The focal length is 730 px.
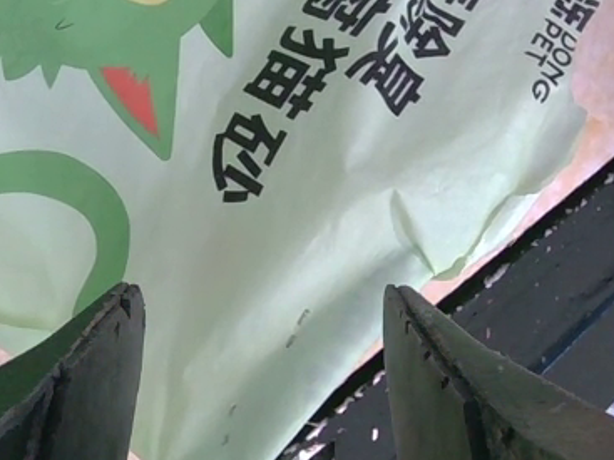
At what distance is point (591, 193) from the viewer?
0.396 m

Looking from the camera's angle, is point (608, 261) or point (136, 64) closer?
point (136, 64)

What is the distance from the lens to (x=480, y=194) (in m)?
0.210

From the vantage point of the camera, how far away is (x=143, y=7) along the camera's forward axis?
218 mm

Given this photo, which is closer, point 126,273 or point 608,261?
point 126,273

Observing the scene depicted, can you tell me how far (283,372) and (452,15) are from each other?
122 millimetres

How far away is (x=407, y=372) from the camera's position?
0.418ft

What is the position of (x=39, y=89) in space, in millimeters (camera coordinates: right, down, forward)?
(-78, -41, 206)

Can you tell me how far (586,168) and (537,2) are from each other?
176 millimetres

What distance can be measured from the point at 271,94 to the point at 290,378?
0.086 meters

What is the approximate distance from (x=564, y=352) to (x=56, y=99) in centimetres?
29.7

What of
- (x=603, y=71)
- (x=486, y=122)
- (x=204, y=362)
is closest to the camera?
(x=204, y=362)

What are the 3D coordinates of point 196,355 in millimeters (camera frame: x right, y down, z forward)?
(-30, 33, 193)

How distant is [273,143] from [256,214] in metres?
0.023

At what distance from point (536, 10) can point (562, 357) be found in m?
0.217

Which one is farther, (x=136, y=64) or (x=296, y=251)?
(x=136, y=64)

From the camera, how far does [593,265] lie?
1.310 feet

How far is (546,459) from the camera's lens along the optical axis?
0.222 feet

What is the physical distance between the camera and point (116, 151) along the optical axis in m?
0.224

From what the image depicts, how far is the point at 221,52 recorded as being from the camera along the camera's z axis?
0.232 metres

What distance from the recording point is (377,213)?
7.89 inches

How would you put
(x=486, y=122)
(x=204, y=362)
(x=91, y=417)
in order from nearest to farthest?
(x=91, y=417), (x=204, y=362), (x=486, y=122)

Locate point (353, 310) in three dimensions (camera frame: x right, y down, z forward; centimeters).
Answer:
(1.2, 2.2, 20.1)
